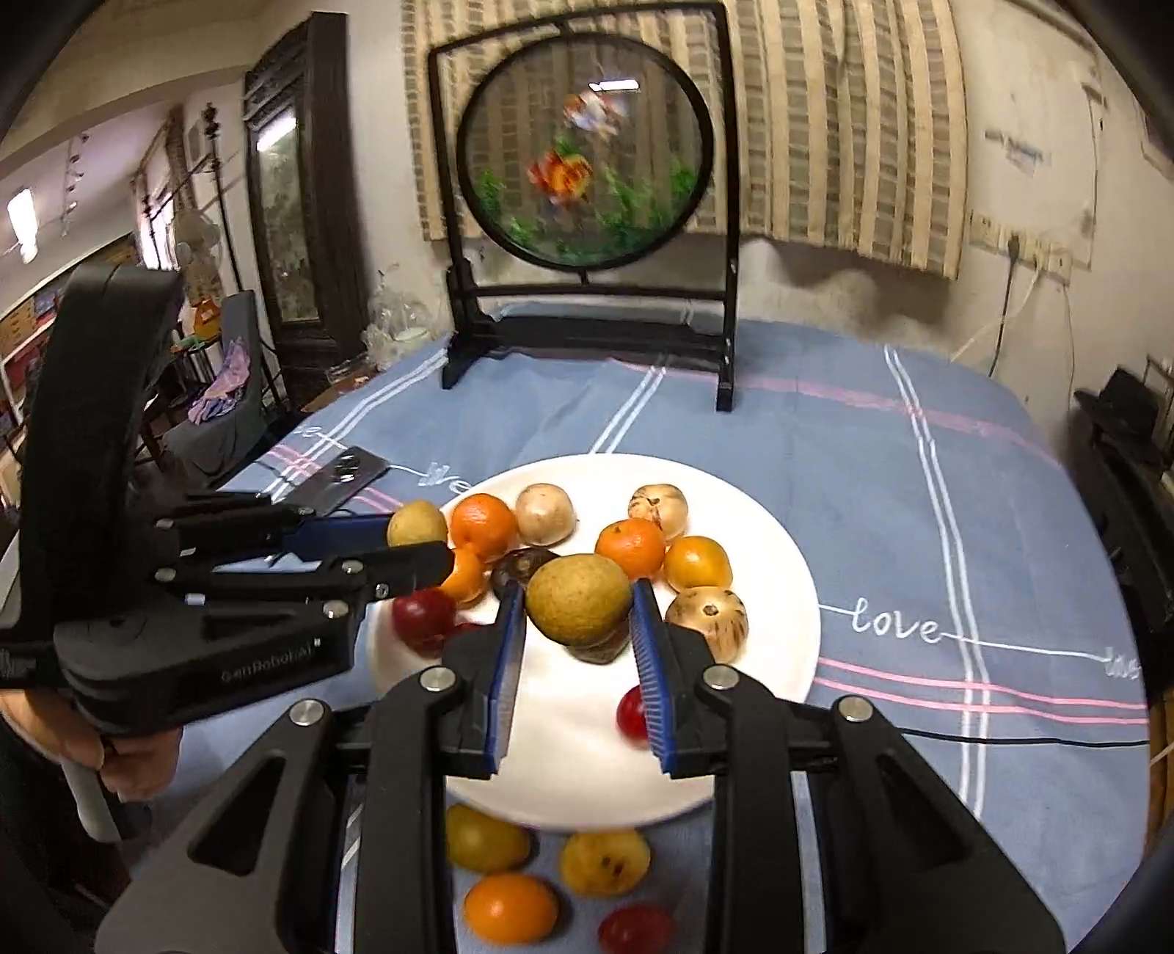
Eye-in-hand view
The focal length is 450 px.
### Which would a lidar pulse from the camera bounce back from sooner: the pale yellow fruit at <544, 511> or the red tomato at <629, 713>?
The red tomato

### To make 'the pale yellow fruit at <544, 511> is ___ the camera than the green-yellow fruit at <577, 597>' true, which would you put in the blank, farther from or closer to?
Farther from

